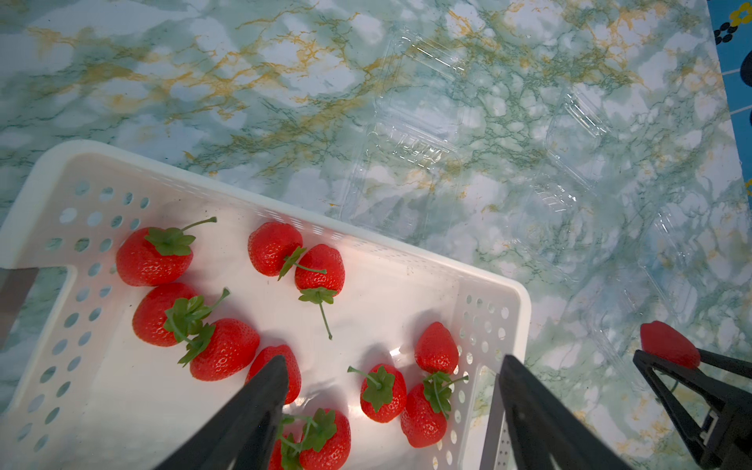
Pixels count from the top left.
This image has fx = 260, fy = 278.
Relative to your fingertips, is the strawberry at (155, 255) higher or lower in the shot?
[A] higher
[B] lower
A
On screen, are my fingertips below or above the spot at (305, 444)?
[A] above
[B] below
A
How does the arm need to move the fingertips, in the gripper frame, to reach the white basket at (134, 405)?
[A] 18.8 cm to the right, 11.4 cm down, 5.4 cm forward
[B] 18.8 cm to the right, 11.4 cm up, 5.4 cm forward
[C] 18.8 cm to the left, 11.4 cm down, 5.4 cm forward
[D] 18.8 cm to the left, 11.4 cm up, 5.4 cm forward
C
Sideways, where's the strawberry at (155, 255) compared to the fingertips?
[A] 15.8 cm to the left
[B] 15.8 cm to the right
A
